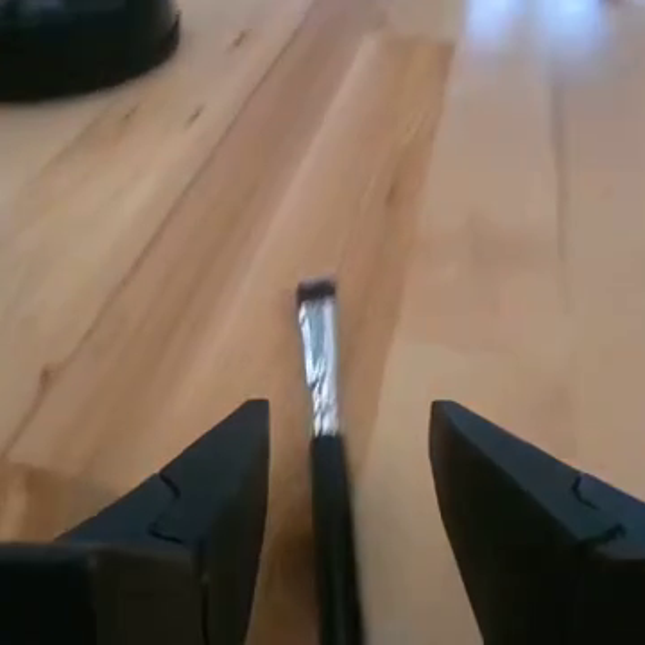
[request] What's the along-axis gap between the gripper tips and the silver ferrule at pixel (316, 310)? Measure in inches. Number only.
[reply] 2.3
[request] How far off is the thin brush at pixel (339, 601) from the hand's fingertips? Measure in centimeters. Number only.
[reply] 3.3
